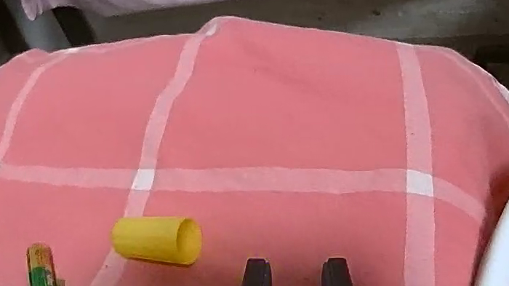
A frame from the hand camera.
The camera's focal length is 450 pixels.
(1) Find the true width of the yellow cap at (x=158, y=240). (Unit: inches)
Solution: Close to 0.6 inches.
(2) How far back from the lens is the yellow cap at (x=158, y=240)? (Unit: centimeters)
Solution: It's roughly 13.9 centimeters from the lens.
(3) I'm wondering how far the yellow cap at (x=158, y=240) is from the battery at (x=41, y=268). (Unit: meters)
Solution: It's about 0.056 meters.
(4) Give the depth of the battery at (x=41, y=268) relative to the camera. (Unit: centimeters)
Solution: It's about 14.9 centimeters away.
